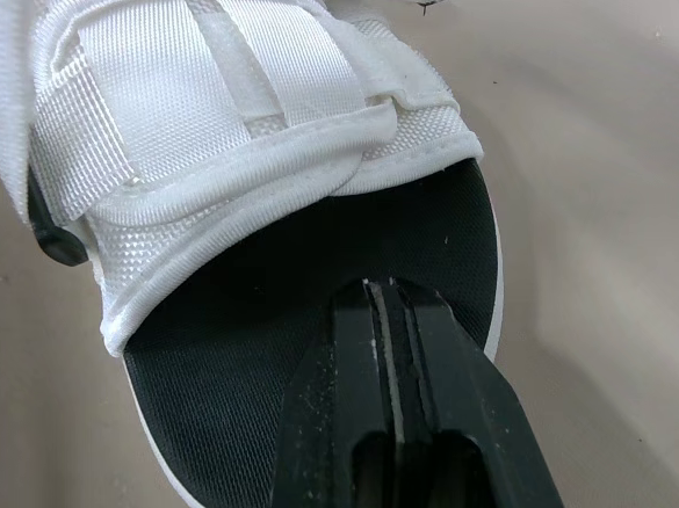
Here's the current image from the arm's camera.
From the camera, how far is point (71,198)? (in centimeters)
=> 8.3 centimeters.
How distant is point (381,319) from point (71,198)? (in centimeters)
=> 6.1 centimeters.
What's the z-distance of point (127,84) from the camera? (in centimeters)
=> 8.4 centimeters.
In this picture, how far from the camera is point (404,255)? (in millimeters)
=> 101 millimeters.
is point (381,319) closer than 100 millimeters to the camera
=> Yes.
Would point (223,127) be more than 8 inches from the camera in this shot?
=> No.
